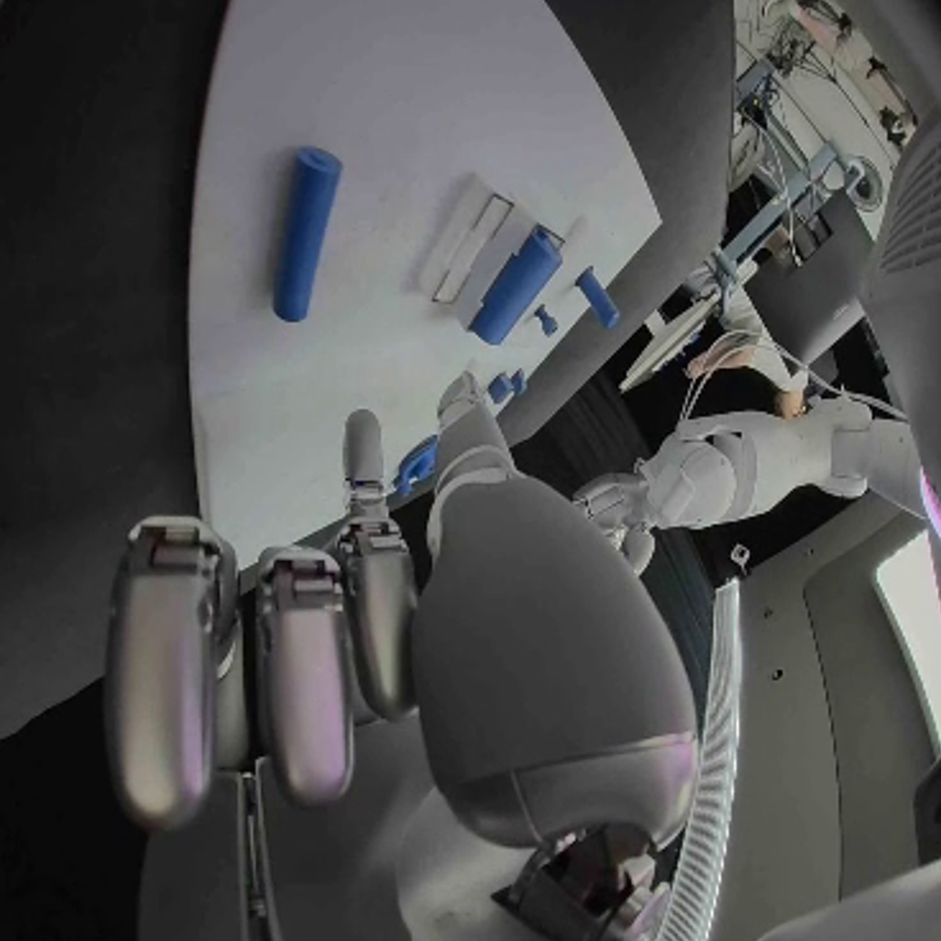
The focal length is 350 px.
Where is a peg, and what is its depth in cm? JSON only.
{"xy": [308, 236], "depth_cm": 9.3}
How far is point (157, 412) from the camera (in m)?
0.127
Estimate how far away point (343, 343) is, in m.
0.173
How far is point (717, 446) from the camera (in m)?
0.329
